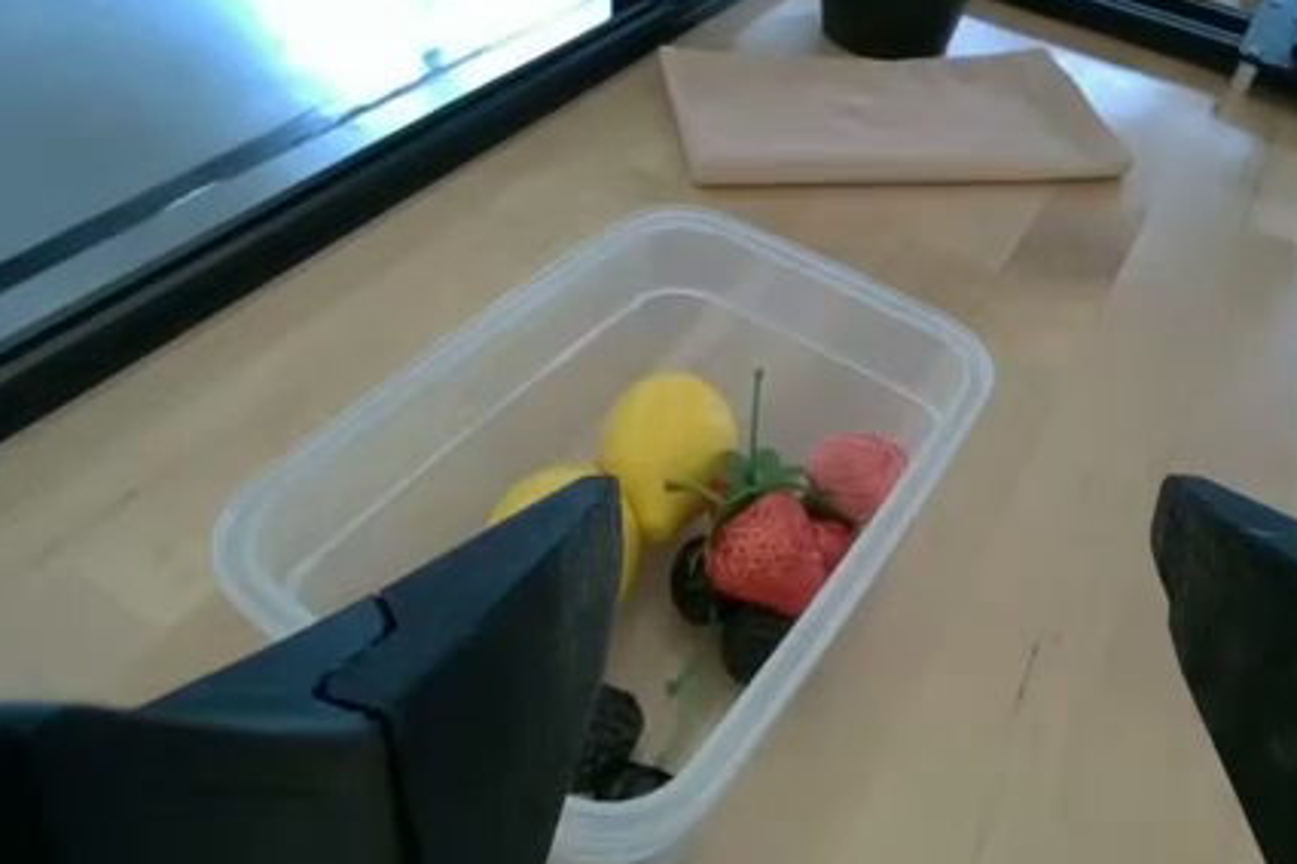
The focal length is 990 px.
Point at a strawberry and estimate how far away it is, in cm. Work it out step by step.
Pixel: (764, 557)
Edge pixels: (733, 597), (811, 519)
Span in the image = √((811 - 733)² + (597 - 519)²) = 110 px
Actual span ≈ 3.0 cm
Distance from the camera = focal length · actual span / span in the image = 990 · 3.0 / 110 = 27.0 cm
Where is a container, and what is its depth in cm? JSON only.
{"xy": [685, 294], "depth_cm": 31.0}
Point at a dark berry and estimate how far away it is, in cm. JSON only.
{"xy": [614, 728], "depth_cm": 24.8}
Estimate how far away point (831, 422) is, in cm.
31.0
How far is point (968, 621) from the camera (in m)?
0.308
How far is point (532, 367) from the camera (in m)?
0.269
